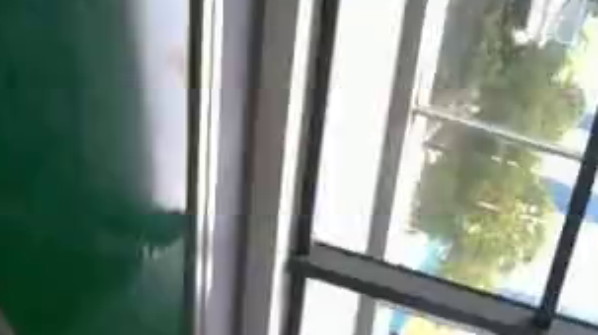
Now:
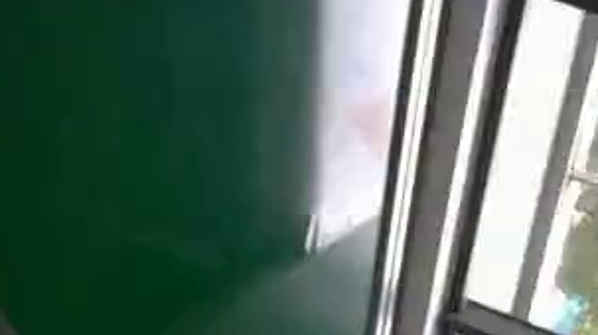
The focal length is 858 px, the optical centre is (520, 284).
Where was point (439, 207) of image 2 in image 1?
[280, 150]
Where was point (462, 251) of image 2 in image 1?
[306, 193]
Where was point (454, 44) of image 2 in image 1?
out of view
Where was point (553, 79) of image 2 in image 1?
[390, 12]
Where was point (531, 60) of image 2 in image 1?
out of view
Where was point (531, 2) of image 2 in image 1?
out of view
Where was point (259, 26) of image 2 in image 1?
out of view
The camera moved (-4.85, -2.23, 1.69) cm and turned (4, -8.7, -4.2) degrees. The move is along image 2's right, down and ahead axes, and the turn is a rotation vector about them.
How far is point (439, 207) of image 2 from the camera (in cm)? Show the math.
In image 1: (280, 150)
Lens distortion: small
Corrected for the turn = (280, 150) rotated by (-4, 8.7, 4.2) degrees = (425, 202)
Shift in x = 425 − 439 = -14 px
Pixels from centre = 425 − 520 = -95 px
Depth = (focal length × move right − pixels from centre × move ahead) / shift = (858 × (-4.85) − (-95) × 1.69) / (-14) = (-4161.3 − (-160.55)) / (-14) = -4000.75 / (-14) = 285.8 cm
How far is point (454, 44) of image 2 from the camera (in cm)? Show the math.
In image 1: out of view, so can't triangulate
Depth ≈ 264.8 cm
